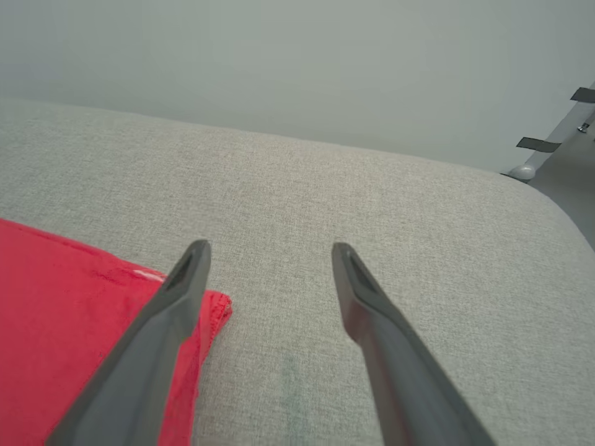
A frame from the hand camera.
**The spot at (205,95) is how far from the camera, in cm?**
52.6

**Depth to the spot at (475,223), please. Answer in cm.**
28.8

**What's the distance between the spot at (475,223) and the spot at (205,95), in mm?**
460

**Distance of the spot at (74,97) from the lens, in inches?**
21.8

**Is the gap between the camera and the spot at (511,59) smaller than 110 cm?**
yes

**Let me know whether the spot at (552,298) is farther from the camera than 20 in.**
no

